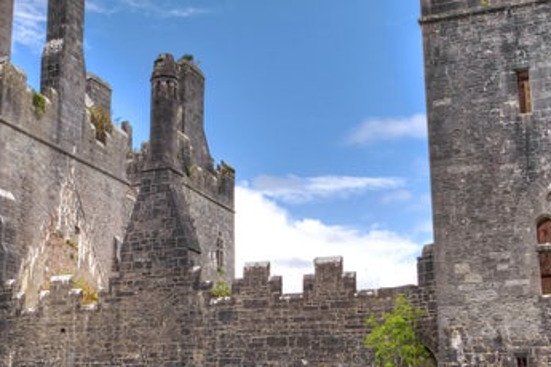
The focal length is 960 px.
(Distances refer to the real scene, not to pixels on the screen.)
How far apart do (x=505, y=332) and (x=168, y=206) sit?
8.10 m

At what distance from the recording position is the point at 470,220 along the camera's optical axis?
18.7m

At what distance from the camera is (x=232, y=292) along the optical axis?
69.0 ft

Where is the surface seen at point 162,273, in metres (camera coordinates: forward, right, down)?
(21.70, -2.58, 2.06)

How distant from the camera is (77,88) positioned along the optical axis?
2752cm

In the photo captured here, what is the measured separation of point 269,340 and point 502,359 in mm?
4960

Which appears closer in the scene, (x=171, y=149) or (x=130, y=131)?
(x=171, y=149)

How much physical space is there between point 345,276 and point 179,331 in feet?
13.1

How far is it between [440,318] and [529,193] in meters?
2.87

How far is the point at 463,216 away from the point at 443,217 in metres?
0.39

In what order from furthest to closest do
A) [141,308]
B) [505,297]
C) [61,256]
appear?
[61,256] → [141,308] → [505,297]

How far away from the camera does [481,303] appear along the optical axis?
18.2 m

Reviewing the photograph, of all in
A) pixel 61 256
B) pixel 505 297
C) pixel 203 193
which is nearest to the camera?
pixel 505 297

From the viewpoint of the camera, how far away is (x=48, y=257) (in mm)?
25249

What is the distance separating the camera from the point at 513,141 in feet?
61.8

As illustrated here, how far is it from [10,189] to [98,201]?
457 centimetres

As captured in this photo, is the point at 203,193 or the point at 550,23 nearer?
the point at 550,23

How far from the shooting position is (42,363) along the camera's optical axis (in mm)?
22233

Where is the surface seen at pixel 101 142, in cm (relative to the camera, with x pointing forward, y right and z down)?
(2906, -533, -125)

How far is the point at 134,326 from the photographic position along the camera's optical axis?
853 inches

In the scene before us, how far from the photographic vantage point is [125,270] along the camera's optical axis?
22.1 metres

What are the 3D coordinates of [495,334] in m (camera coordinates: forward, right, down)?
(17.95, 3.98, 2.75)
